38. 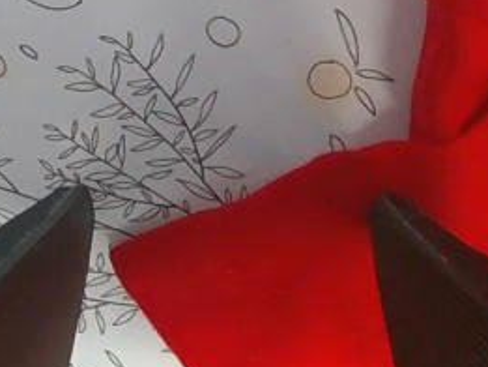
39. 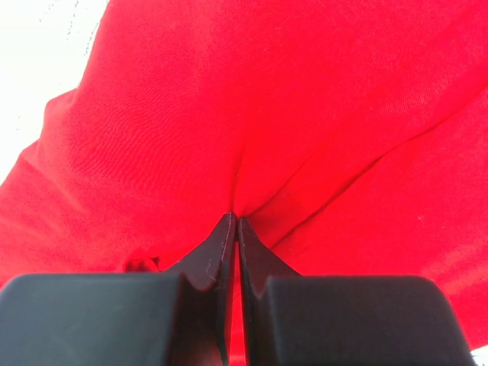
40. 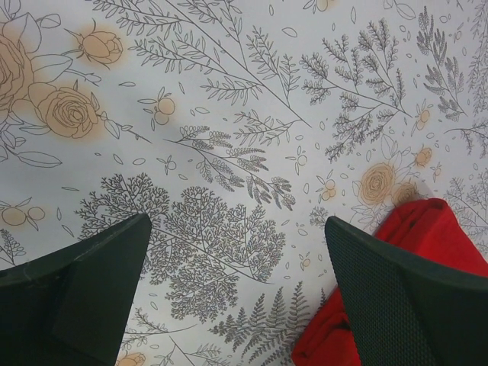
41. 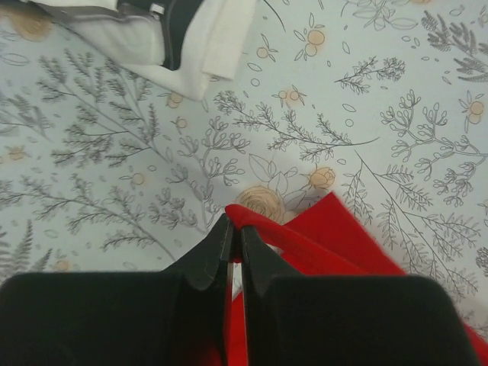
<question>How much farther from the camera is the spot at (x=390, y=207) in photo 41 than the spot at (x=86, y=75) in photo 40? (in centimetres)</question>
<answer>8.0 centimetres.</answer>
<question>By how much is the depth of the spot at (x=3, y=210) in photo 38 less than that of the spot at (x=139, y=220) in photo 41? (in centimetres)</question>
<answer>8.2 centimetres.</answer>
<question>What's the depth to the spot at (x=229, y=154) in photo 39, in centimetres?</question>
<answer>13.5 centimetres.</answer>
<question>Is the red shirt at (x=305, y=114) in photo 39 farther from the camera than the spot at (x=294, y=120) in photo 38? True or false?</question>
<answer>False.</answer>
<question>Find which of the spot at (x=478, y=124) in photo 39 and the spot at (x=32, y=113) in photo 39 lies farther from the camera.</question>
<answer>The spot at (x=32, y=113) in photo 39.</answer>
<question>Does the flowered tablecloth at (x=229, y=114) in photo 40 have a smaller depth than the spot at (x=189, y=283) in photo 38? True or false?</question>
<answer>False.</answer>
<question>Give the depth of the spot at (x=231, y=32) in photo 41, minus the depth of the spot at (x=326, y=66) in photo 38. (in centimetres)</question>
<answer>6.7 centimetres.</answer>
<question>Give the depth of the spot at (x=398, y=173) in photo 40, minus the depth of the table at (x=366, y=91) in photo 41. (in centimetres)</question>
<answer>3.9 centimetres.</answer>
